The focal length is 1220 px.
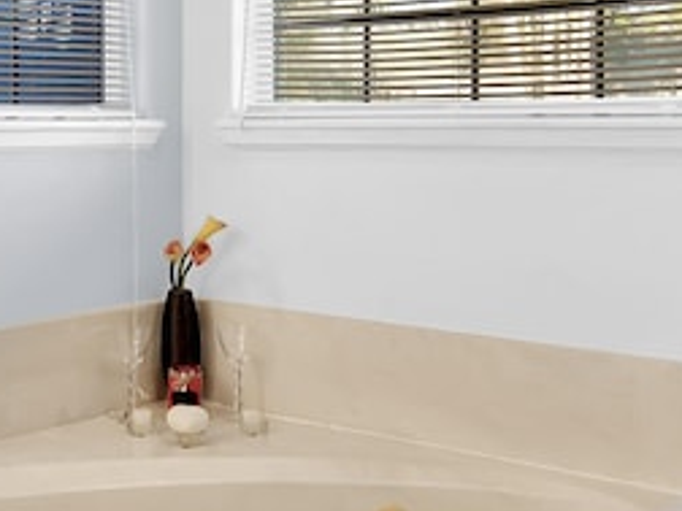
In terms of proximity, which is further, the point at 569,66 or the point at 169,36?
the point at 169,36

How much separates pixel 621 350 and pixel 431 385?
0.44 meters

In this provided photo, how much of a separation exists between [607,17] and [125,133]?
1.14m

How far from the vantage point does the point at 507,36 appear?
2.62 m

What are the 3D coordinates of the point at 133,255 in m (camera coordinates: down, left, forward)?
(0.00, 0.51, 2.98)

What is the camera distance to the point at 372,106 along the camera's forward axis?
276 centimetres

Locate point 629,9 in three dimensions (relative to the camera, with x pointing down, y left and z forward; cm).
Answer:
(-49, -57, 246)

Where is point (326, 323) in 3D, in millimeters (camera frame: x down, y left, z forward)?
(153, 37, 2858)

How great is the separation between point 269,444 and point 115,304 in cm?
53

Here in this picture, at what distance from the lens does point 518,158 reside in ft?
8.37

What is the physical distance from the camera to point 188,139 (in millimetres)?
3063

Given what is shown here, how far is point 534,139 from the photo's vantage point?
2513 mm

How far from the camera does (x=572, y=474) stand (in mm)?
2518

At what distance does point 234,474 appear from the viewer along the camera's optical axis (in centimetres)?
259

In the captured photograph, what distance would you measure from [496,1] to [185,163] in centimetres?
91

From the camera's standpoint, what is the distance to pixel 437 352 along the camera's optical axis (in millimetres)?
2695

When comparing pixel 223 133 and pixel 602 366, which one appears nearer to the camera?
pixel 602 366

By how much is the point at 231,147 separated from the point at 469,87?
24.9 inches

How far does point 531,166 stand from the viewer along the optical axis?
99.8 inches

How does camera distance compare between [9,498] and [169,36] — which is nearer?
[9,498]

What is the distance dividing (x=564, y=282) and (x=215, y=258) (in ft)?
3.03
